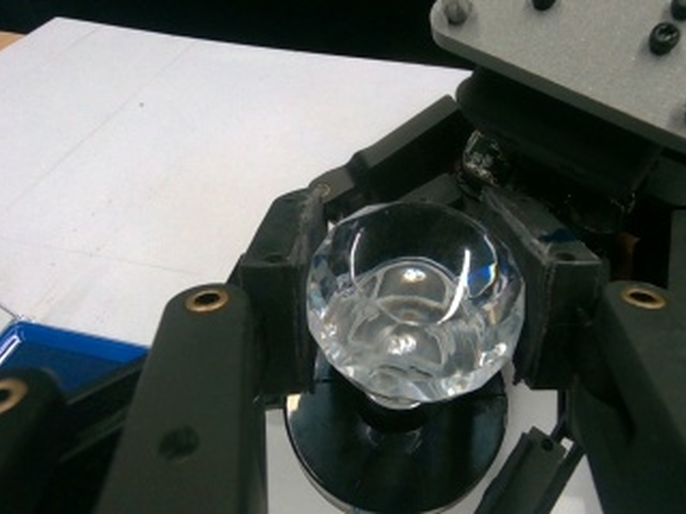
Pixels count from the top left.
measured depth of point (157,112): 37.5 centimetres
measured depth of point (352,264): 8.9 centimetres
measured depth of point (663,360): 5.9 centimetres
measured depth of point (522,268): 8.6 centimetres
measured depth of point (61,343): 21.5 centimetres
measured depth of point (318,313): 8.4 centimetres
